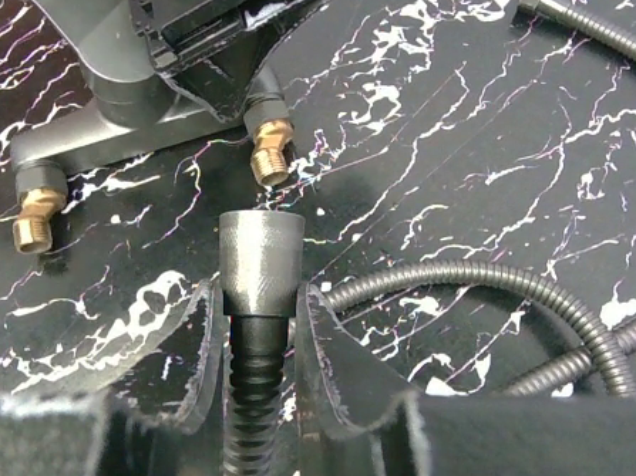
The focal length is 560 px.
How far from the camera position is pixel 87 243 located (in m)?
0.328

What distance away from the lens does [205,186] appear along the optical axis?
0.346m

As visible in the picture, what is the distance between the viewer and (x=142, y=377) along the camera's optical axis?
0.085 metres

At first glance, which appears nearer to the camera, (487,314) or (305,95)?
(487,314)

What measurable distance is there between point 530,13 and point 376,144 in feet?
0.534

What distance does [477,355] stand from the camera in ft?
0.981

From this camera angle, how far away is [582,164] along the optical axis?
35.3 cm

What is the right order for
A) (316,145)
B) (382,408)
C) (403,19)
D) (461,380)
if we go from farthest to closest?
1. (403,19)
2. (316,145)
3. (461,380)
4. (382,408)

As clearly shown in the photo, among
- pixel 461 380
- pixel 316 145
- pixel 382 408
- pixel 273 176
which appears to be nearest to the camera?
pixel 382 408

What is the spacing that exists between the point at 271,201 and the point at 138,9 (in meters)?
0.133

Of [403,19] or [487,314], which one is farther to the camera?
[403,19]

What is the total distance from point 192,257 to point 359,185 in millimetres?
110

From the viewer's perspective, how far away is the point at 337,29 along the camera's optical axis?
0.408 m

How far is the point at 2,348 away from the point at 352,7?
0.333 metres

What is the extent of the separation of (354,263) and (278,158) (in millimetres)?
76

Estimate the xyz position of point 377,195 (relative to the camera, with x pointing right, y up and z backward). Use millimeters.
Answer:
(36, 26, -343)

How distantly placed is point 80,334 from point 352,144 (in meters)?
0.200

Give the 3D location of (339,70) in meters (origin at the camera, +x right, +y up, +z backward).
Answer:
(0.015, 0.118, -0.389)

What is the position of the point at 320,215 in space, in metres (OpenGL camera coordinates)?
(0.001, 0.014, -0.337)

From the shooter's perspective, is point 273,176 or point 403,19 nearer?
point 273,176

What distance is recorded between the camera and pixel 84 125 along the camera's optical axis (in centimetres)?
32.5

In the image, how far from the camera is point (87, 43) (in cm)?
28.1

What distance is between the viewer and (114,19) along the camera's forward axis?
289 mm
